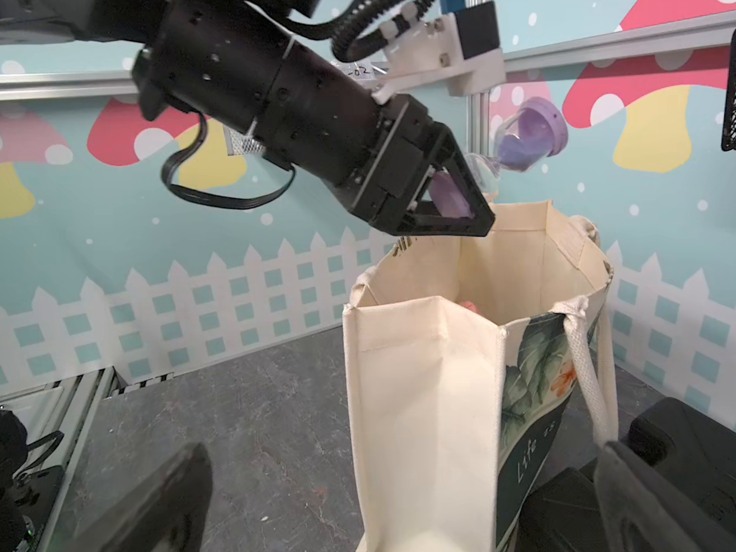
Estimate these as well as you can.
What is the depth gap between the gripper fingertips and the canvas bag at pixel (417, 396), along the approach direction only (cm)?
14.7
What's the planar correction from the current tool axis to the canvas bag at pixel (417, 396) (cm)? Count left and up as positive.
[-0.7, -12.6]
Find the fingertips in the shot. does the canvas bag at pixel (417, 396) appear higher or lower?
higher
